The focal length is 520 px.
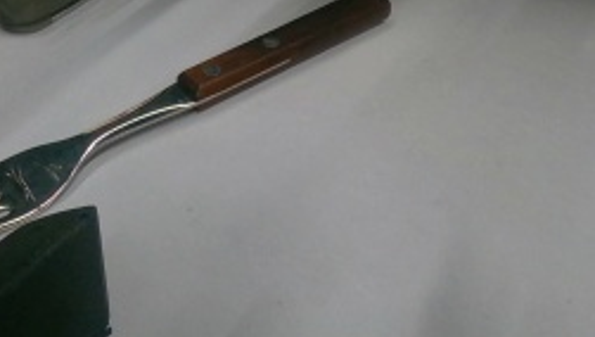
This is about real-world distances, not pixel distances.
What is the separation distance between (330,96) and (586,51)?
128 mm

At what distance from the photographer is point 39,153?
0.522 ft

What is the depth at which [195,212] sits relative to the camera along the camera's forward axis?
15.3 cm

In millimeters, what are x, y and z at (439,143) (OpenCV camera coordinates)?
(51, -9, 183)

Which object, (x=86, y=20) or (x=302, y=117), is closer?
(x=302, y=117)

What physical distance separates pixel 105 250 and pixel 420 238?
0.299 feet

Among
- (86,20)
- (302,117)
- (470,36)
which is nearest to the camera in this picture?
(302,117)

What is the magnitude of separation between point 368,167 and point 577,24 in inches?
5.92

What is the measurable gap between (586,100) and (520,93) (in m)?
0.028

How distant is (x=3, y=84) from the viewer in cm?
18.0

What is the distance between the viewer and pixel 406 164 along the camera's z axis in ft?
0.572

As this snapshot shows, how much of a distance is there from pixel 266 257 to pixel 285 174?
0.104 ft

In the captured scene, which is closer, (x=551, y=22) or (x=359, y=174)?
(x=359, y=174)

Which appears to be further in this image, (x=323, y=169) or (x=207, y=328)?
(x=323, y=169)

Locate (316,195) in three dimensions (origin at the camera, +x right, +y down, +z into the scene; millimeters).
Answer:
(6, 9, 162)

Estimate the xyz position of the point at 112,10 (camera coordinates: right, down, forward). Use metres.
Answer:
(-0.075, -0.064, 0.213)

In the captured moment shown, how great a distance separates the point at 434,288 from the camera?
0.144m

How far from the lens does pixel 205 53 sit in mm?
202

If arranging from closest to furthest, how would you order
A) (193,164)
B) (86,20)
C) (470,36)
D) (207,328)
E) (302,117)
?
(207,328)
(193,164)
(302,117)
(86,20)
(470,36)

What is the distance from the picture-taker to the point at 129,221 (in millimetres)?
149

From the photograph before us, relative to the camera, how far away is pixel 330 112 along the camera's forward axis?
0.188 meters

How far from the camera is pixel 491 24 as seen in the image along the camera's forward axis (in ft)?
0.782

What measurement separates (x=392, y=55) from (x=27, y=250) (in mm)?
174
